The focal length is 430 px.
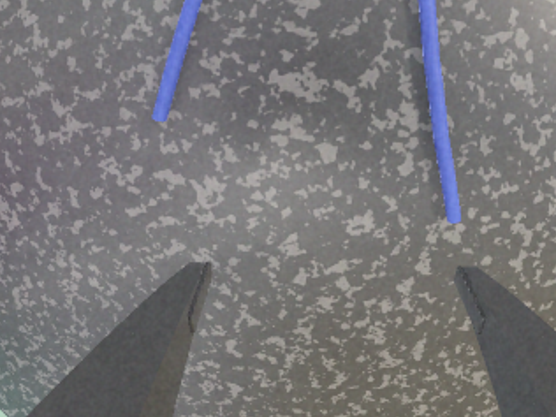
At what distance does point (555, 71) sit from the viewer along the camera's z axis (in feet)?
0.522

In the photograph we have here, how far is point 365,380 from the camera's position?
24.5cm

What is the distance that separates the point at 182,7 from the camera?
165 millimetres

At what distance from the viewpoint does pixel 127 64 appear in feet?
0.580

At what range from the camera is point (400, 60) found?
16.7cm

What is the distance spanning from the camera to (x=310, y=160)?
18.9 cm

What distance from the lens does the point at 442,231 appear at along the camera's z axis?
19.8 centimetres

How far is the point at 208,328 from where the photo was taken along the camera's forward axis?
0.236m
